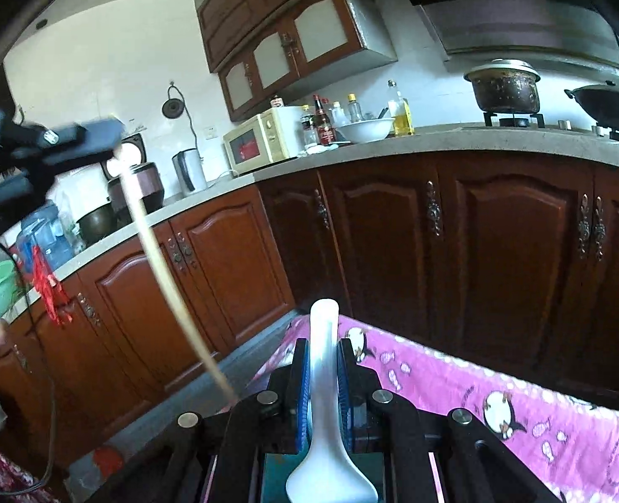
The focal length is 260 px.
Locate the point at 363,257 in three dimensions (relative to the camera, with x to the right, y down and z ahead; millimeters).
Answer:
(179, 18, 849)

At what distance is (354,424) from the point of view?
61 mm

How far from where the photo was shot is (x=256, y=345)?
118.9cm

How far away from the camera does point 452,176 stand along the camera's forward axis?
522 mm

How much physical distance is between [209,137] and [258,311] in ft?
3.649

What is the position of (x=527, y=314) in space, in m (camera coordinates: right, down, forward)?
(0.564, 0.143, 0.475)

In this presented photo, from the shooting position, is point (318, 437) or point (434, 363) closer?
point (318, 437)

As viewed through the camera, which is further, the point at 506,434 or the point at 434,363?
the point at 434,363

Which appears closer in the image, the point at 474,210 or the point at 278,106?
the point at 474,210

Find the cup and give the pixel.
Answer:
[273,491]

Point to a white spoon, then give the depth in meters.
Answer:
(326, 445), 0.095 meters

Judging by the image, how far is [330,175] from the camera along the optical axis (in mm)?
795

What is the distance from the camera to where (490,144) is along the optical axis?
0.408 metres

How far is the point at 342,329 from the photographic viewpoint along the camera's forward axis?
0.324 m

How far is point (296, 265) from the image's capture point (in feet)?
3.823

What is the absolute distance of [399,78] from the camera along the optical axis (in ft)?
3.110

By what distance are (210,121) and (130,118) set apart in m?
0.520

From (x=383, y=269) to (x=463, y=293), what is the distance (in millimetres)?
273

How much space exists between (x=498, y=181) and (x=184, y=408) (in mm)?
1391
